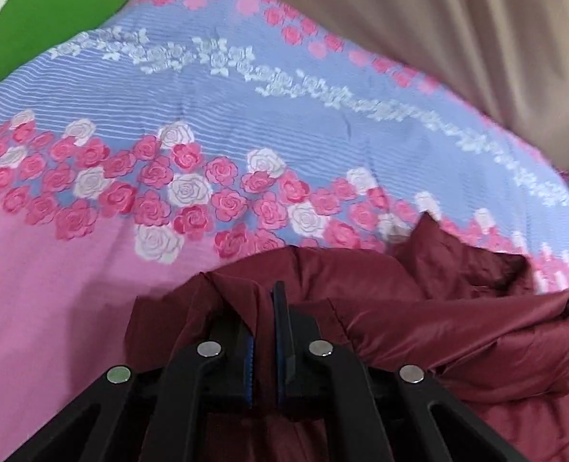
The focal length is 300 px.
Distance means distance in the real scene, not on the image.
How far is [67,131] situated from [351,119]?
0.31 metres

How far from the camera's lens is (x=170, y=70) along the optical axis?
0.28 metres

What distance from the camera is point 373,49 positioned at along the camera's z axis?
0.40 metres

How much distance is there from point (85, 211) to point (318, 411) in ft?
0.67

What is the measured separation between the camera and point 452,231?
0.991 feet

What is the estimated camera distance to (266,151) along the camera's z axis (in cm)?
26.9

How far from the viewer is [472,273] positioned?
0.24 metres

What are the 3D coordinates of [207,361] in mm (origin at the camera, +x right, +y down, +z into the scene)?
(-20, 35, 72)

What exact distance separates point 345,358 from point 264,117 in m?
0.26

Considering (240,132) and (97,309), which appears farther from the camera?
(240,132)

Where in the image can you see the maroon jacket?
(448,335)

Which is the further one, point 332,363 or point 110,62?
point 110,62

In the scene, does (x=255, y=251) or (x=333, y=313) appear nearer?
(x=333, y=313)

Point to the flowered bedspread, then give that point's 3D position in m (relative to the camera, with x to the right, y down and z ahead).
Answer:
[25, 287], at (-0.170, 0.041, 0.135)

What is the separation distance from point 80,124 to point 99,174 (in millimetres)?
72

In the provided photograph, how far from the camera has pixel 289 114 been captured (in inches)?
11.88

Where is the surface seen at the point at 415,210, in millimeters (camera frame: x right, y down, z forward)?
(140, -21, 292)

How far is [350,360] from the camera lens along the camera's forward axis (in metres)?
0.07

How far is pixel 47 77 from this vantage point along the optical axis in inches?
8.78

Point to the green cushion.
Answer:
(25, 3)
